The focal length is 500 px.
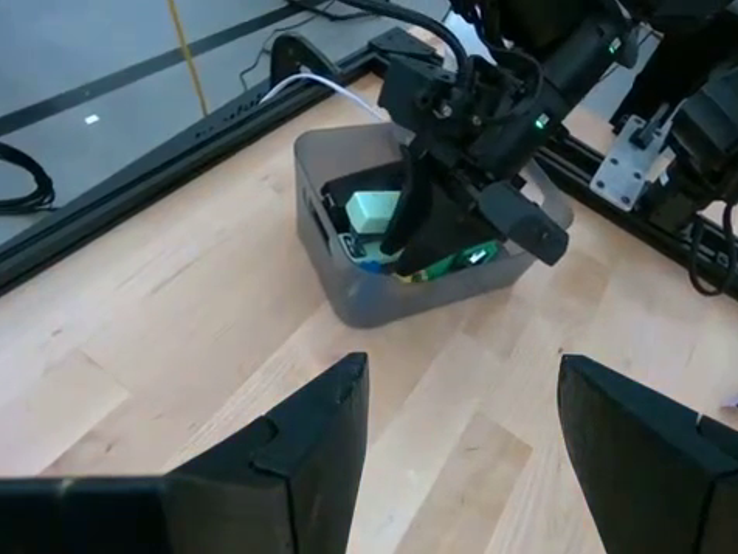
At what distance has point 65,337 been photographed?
0.338 m

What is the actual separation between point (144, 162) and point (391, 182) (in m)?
0.197

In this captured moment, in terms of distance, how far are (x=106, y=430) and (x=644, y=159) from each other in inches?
22.76

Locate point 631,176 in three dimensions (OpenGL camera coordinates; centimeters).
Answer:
(29.0, 11.1, -52.9)

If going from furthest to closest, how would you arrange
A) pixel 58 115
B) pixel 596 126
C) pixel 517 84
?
pixel 58 115, pixel 596 126, pixel 517 84

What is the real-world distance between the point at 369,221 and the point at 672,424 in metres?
0.308

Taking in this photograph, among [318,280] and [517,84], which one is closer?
[517,84]

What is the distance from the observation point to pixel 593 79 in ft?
0.889

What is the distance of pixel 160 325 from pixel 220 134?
0.184m

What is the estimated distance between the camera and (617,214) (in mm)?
508

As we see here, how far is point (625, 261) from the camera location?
485mm

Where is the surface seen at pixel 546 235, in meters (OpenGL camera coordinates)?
(0.097, 0.023, -0.268)

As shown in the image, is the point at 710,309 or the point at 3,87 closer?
the point at 710,309

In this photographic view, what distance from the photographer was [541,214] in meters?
0.262

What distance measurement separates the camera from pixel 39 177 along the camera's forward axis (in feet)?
4.654

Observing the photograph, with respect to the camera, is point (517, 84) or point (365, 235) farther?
point (365, 235)

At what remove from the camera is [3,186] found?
4.702ft

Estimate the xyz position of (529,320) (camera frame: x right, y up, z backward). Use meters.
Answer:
(0.137, -0.037, -0.418)

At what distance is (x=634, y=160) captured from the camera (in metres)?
0.548

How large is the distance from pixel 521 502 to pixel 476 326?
0.136m

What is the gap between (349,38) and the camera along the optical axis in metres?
2.221

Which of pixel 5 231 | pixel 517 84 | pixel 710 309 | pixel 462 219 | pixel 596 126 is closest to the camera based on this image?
pixel 517 84
